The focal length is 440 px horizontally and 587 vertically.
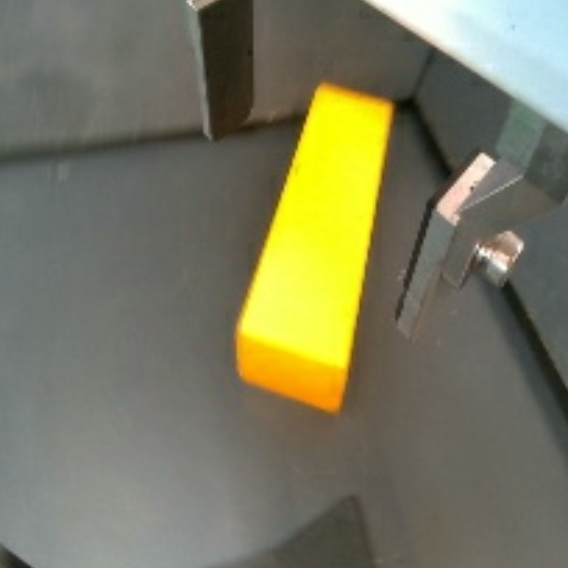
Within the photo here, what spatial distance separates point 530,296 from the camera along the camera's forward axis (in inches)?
9.01

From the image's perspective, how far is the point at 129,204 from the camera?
267 mm

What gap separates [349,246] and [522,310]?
0.335 ft

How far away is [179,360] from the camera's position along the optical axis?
21.8cm

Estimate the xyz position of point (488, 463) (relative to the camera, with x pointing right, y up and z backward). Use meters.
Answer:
(0.094, -0.062, -0.199)

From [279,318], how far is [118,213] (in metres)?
0.129

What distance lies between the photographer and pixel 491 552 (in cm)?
18.1

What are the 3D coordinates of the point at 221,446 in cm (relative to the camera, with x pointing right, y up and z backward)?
(-2.9, -5.6, -19.8)

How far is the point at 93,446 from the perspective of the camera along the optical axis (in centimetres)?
19.5

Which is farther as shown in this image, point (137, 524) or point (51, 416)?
point (51, 416)

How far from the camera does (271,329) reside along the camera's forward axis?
0.190 meters

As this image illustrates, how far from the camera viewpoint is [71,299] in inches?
9.14

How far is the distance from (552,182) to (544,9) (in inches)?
1.31

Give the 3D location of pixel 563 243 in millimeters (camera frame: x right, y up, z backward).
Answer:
(145, 16, -225)

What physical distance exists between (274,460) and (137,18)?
0.221 m

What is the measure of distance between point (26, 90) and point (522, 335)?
12.28 inches

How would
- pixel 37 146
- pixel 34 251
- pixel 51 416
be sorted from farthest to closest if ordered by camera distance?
pixel 37 146 > pixel 34 251 > pixel 51 416

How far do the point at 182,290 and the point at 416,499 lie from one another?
0.141 meters

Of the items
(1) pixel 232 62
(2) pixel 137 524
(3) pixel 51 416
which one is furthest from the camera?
(3) pixel 51 416

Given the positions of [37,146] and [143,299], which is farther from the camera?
[37,146]

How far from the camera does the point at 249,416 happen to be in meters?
0.205

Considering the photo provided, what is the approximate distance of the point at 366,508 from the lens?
0.187m

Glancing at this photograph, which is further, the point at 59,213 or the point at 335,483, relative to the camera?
the point at 59,213
